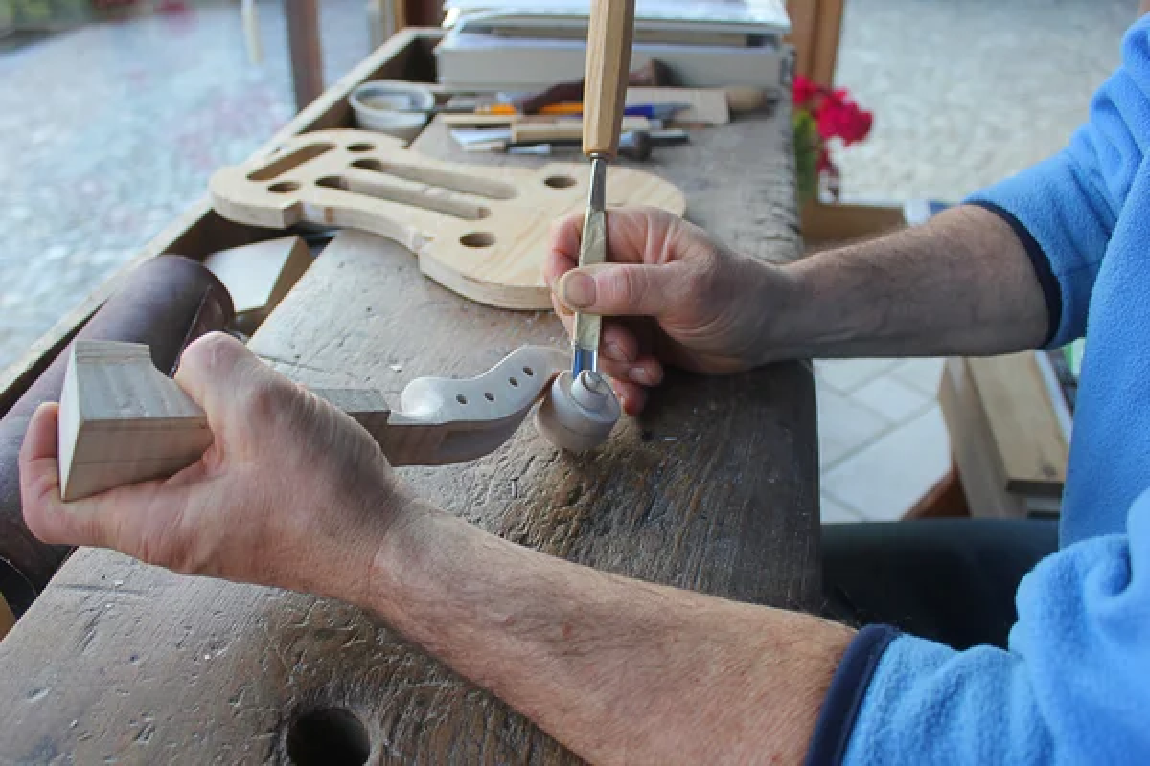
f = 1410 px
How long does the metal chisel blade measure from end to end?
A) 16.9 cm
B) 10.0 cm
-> B) 10.0 cm
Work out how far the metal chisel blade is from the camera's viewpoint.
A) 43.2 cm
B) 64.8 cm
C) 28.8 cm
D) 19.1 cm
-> B) 64.8 cm
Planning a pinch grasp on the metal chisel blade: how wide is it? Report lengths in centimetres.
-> 1.3 cm.
